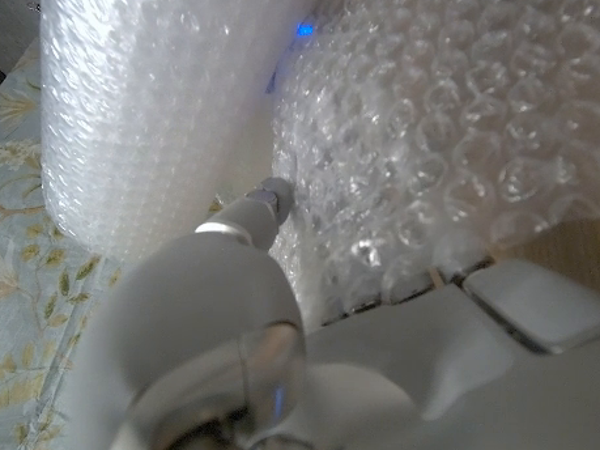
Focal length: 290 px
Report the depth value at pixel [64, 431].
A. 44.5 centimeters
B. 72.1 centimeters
A
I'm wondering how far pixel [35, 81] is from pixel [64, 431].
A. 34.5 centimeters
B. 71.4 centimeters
B
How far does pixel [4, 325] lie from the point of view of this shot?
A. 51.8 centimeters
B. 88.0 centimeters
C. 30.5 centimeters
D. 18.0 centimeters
A
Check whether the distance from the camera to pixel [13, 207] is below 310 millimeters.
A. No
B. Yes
A
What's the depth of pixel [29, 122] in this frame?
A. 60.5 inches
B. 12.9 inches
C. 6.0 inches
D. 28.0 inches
D
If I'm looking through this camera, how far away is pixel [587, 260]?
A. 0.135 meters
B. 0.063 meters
A
